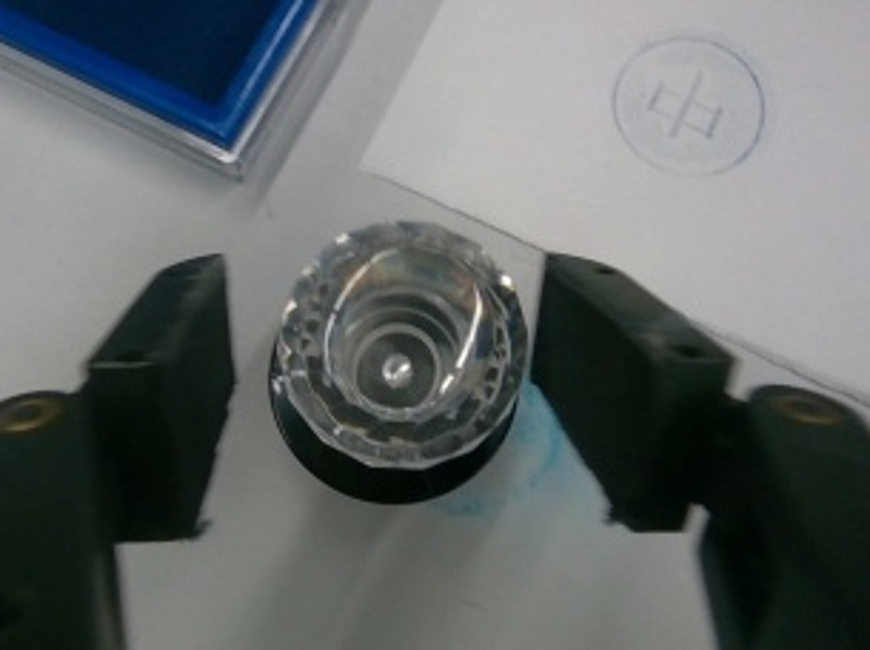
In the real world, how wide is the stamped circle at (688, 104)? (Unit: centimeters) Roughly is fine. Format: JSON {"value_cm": 4}
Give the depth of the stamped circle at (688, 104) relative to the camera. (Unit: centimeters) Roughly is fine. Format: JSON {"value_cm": 16}
